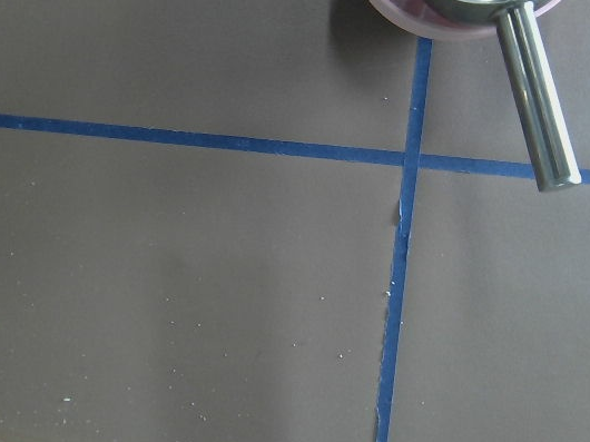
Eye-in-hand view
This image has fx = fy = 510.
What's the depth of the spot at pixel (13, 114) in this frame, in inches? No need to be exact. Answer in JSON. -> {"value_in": 15}
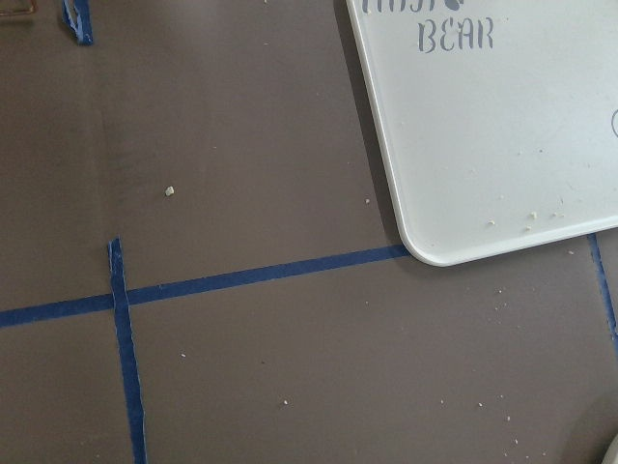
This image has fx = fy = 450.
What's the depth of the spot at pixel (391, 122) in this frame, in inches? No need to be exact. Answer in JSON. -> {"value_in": 14}
